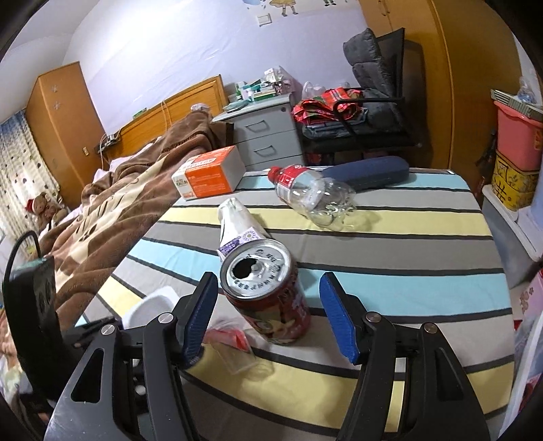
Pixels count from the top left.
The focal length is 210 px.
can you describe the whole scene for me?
it's a tilted view of a room with a striped surface in the middle, holding a can-like item, a clear bottle with a red label, an orange and white box and a dark blue case. a brown blanket is bunched up on the left, and there's a grey drawer unit and a black chair with stuff piled on it at the back. dark gripper parts poke in along the bottom edge.

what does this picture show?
a gripper's view of a striped surface with a can-like item, a bottle, a box and a dark blue case on it, in a cluttered room.

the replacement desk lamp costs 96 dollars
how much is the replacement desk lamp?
it costs 96 dollars.

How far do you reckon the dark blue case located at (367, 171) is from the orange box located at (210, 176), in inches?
10.6 inches

